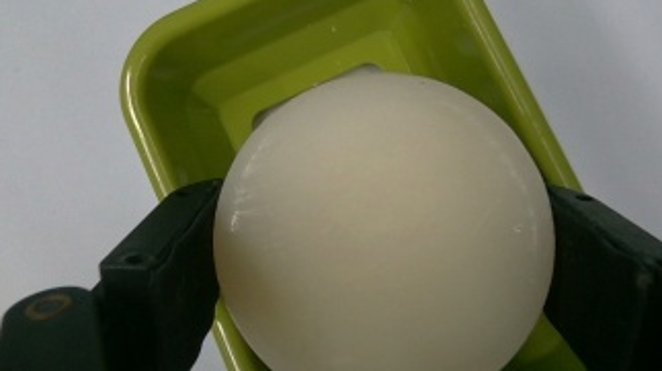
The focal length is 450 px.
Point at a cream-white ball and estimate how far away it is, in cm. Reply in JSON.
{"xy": [384, 244], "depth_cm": 7.4}
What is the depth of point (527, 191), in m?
0.076
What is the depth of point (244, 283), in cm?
7.7
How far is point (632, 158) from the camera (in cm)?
13.2
